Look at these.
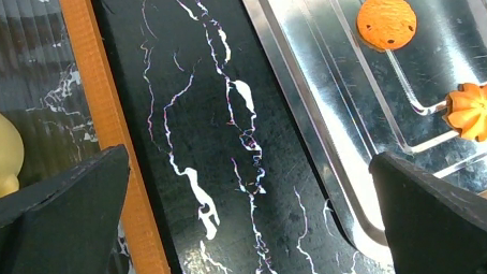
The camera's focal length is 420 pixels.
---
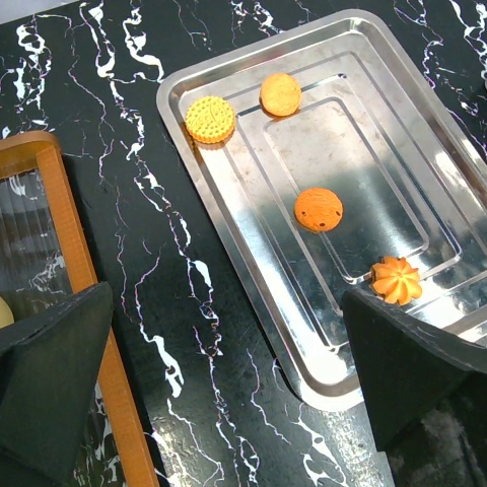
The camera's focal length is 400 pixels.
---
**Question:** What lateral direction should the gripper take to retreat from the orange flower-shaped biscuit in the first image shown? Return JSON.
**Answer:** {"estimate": "left"}

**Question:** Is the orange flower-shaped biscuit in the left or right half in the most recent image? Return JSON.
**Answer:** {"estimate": "right"}

